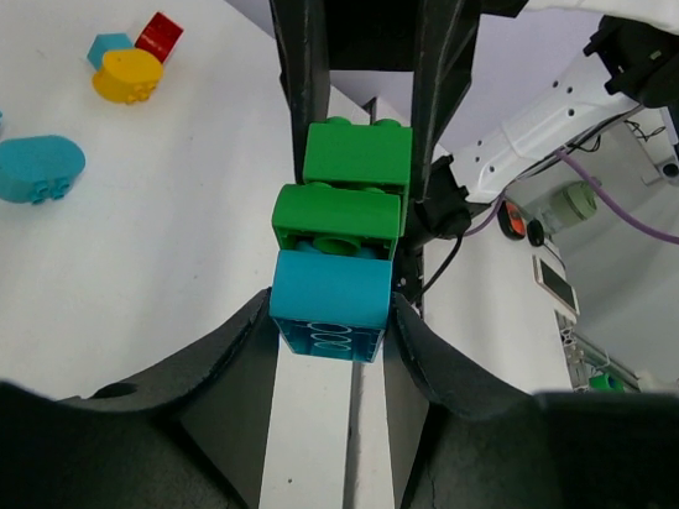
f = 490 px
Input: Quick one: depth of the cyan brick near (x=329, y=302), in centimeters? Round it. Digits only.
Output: 13
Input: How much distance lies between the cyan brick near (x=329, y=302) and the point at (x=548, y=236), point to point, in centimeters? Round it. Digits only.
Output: 113
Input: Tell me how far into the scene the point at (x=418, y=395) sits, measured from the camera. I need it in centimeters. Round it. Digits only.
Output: 7
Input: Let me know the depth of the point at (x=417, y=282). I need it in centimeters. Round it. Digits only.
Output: 67
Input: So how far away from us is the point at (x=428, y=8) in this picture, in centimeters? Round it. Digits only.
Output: 14
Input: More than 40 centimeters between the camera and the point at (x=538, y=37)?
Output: Yep.
